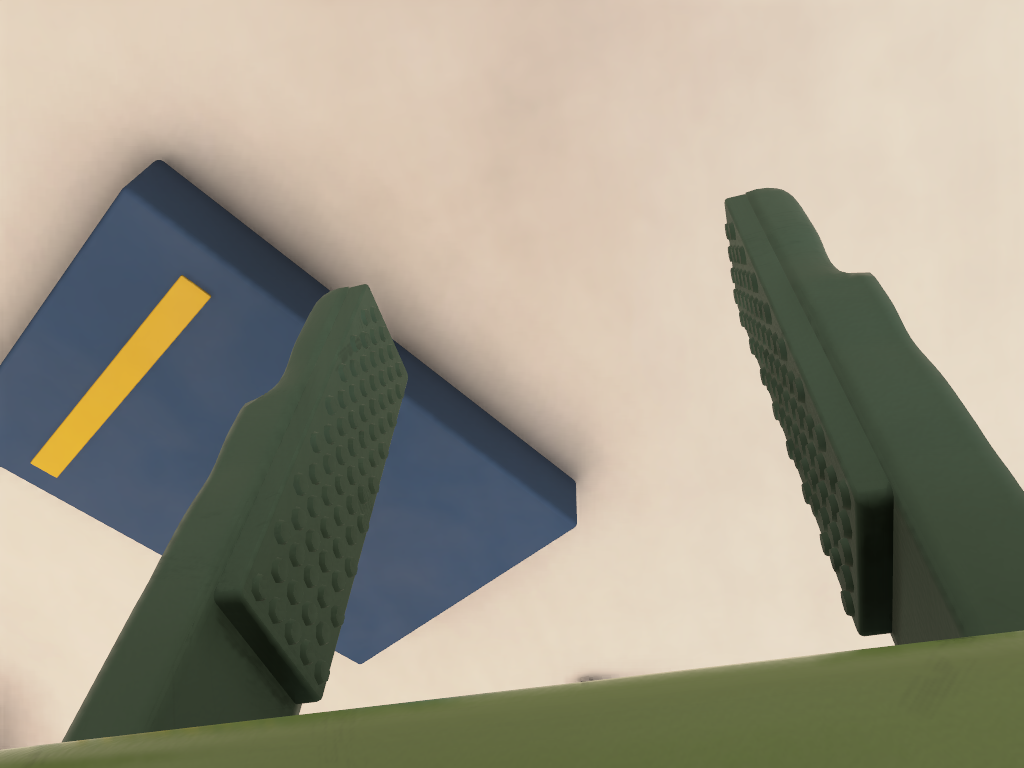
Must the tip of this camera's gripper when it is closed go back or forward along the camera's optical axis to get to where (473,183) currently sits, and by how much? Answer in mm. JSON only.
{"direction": "forward", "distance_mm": 80}

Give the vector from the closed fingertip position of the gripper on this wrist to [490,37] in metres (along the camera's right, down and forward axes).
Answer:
(-0.013, -0.071, 0.056)

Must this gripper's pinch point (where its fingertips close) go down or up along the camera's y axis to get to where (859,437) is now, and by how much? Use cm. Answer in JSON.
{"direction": "down", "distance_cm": 2.6}

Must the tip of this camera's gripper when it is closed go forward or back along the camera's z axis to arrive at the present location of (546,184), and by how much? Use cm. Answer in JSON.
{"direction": "forward", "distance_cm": 7.9}

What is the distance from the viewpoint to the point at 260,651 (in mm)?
89

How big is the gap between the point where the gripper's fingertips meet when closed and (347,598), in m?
0.070

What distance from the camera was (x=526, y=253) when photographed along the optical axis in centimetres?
23.7

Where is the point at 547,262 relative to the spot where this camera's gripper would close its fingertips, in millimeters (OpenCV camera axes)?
(3, -18, 94)

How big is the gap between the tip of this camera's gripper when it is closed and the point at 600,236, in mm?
94

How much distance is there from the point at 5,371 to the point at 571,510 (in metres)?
0.193

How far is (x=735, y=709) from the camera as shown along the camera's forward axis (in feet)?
0.145

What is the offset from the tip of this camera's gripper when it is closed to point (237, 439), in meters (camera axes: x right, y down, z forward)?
(-0.046, 0.028, -0.038)

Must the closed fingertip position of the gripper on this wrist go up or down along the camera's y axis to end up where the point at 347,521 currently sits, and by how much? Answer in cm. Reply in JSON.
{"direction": "down", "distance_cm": 4.1}

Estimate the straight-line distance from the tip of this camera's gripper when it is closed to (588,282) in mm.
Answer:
100

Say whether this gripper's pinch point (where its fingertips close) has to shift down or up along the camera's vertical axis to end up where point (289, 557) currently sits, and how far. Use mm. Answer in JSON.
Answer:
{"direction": "down", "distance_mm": 42}

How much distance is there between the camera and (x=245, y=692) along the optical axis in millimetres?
86

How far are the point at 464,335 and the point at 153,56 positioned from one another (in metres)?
0.120

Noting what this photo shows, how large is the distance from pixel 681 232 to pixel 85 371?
192 millimetres

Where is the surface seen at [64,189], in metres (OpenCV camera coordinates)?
(-0.136, -0.059, 0.232)

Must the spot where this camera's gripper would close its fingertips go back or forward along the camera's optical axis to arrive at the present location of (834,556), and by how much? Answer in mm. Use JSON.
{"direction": "back", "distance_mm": 60}
